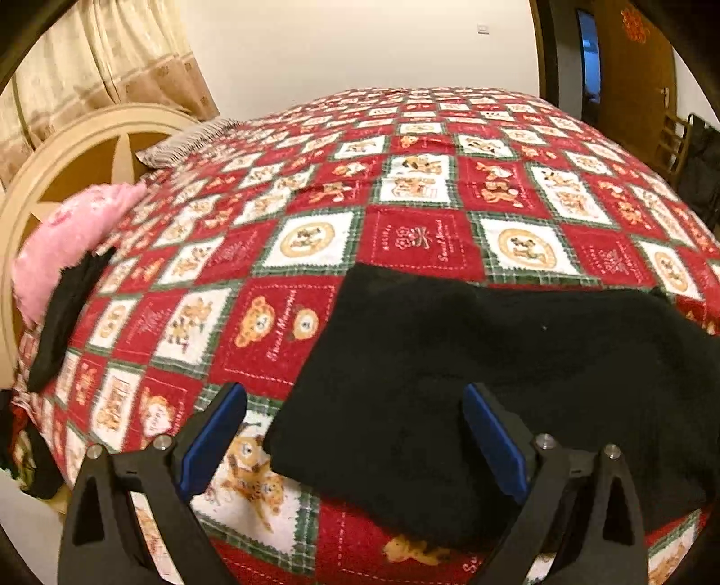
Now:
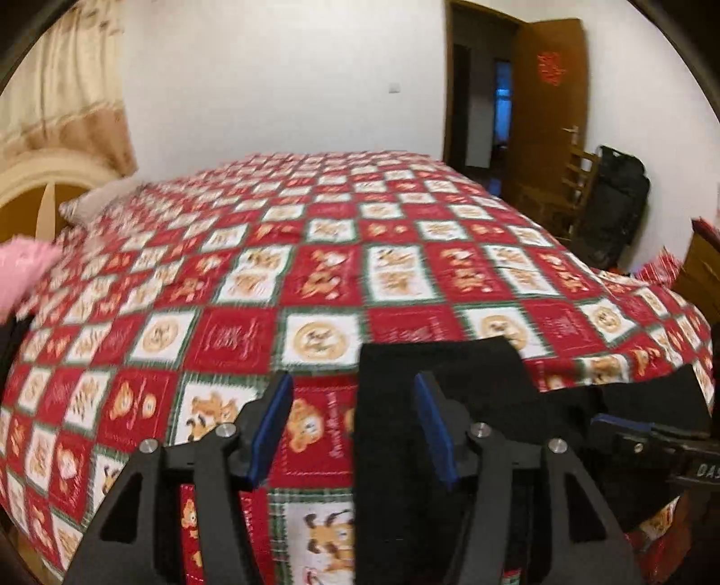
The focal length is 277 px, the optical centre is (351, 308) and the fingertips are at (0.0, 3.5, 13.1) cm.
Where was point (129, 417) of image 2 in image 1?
[271, 342]
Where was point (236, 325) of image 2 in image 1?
[419, 225]
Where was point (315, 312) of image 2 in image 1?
[508, 219]
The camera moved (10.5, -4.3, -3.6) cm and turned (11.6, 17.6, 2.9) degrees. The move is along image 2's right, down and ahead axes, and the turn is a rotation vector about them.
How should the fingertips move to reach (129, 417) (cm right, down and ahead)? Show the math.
In image 1: (271, 342)
Lens distortion: too large to triangulate
Depth by eye ≈ 17.8 cm
Right of the camera ≈ -20.4 cm
Down from the camera ≈ 10.0 cm
Offset = (right, down, depth) − fingertips = (-20.4, 10.0, 17.8) − (0.0, 3.5, 13.1) = (-20.4, 6.5, 4.7) cm
Between the fingers? no
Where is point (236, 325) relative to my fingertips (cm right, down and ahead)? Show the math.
In image 1: (419, 225)
Lens distortion: too large to triangulate
Depth by eye ≈ 27.4 cm
Right of the camera ≈ -12.1 cm
Down from the camera ≈ 1.8 cm
Offset = (right, down, depth) − fingertips = (-12.1, 1.8, 27.4) − (0.0, 3.5, 13.1) = (-12.1, -1.7, 14.3) cm
Between the fingers? no
